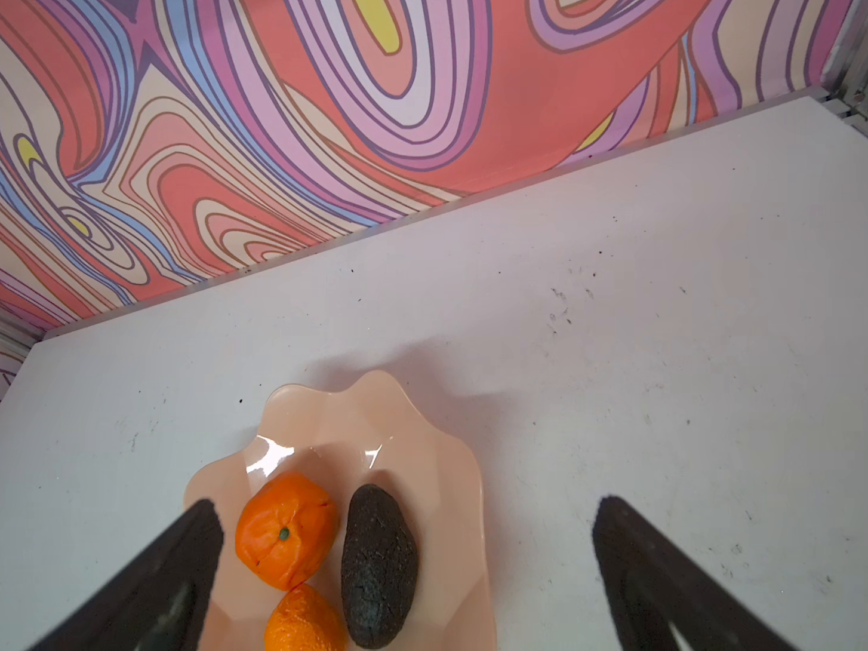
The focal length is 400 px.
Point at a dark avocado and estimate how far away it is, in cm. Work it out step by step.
Pixel: (378, 557)
Edge pixels: (342, 563), (417, 572)
Size in the image = √((417 − 342)² + (572 − 563)²) = 76 px
Real size ≈ 5.2 cm
Distance from the camera = focal length × real size / size in the image = 400 × 5.2 / 76 = 27.4 cm
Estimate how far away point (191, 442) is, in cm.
44.2
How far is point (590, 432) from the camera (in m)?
0.314
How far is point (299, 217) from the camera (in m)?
0.559
